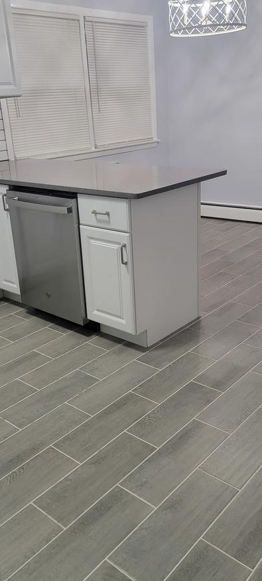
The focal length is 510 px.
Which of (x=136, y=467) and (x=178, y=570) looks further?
(x=136, y=467)

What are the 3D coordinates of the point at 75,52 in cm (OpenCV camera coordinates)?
(-48, -208, 438)

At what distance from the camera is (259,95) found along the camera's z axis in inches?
194

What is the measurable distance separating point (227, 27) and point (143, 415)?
2.72m

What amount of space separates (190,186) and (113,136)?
96.9 inches

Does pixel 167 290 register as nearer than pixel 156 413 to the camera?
No

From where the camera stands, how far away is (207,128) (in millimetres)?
5431

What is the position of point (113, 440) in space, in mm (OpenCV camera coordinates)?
(-72, 604, 2103)

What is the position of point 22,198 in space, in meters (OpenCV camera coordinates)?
(-0.64, -0.54, 2.98)

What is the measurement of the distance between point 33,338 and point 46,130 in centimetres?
211

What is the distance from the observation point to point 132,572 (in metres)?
1.53

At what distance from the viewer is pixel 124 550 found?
1608 millimetres

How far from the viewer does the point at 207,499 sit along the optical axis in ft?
5.84

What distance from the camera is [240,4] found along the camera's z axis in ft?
10.6

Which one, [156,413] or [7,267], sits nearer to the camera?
[156,413]

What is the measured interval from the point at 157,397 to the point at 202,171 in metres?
1.26

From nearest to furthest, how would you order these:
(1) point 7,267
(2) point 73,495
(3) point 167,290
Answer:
(2) point 73,495 → (3) point 167,290 → (1) point 7,267

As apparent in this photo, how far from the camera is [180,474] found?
1.90m

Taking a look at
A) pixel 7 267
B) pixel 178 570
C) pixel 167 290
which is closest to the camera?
pixel 178 570

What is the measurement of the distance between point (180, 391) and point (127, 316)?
502 millimetres

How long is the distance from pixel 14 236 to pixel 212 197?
9.99ft

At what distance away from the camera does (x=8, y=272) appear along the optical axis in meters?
3.36

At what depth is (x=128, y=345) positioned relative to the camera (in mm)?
2859
